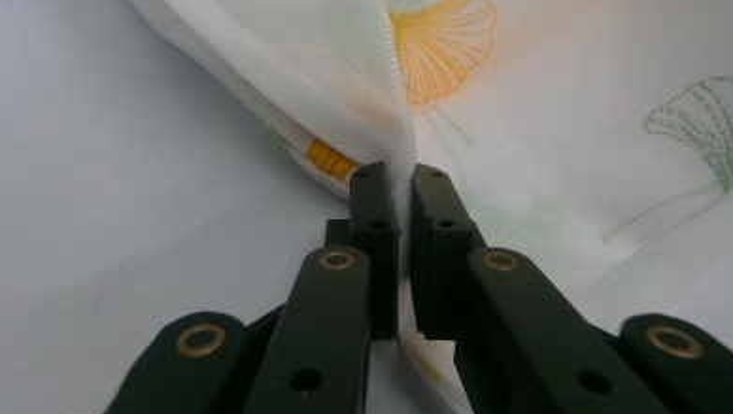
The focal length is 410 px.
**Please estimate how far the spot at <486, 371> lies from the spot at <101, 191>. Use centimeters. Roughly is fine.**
10

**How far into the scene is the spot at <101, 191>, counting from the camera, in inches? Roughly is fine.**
4

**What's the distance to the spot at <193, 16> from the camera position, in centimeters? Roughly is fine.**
10

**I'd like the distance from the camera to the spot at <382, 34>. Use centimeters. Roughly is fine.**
10

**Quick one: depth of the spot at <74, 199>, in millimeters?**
101

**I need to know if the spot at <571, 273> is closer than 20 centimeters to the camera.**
Yes.

